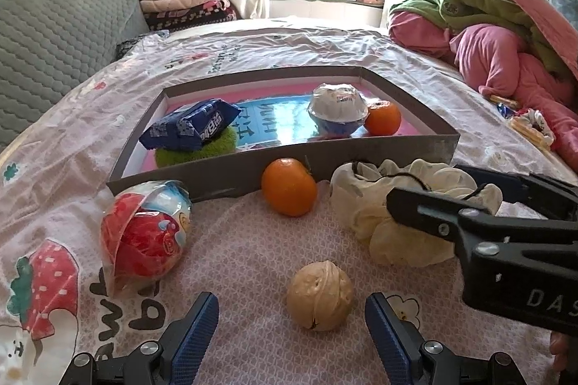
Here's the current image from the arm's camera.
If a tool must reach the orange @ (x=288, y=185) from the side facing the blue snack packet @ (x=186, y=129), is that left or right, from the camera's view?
left
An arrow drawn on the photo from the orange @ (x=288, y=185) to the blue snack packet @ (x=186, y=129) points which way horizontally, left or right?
left
